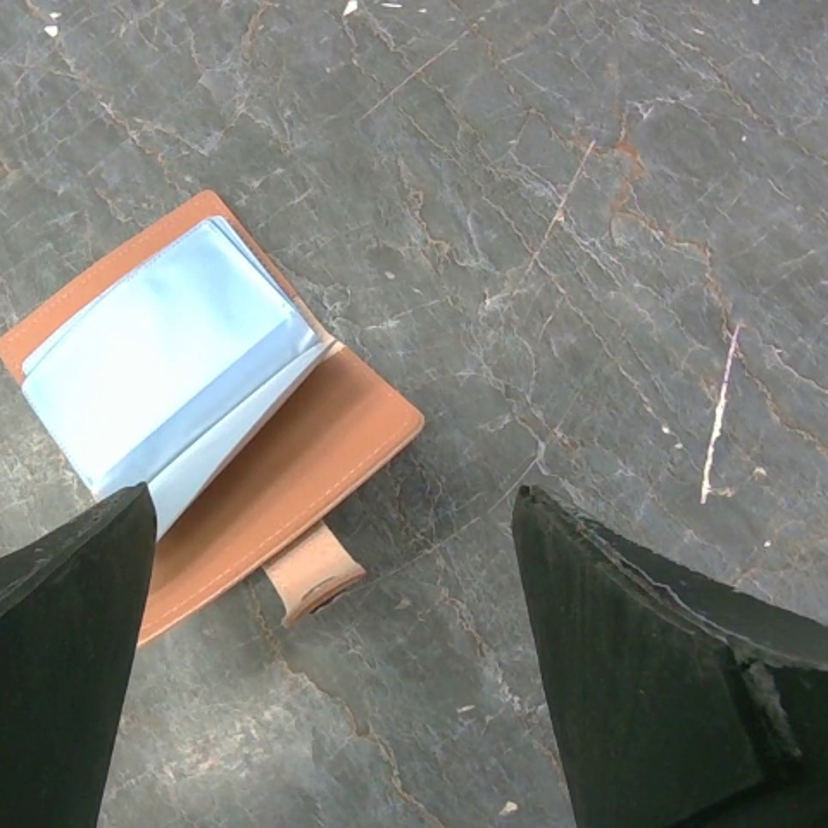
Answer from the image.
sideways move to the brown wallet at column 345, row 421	0.003 meters right.
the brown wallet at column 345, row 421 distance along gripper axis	0.057 meters.
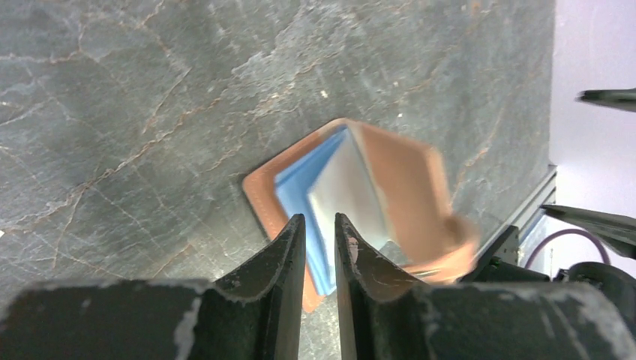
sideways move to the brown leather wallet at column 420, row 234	0.063 meters right.
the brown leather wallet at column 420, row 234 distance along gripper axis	0.023 meters.
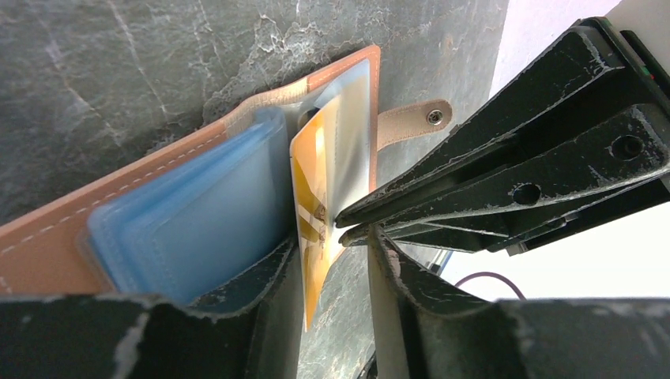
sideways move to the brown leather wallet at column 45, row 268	0.054 meters left.
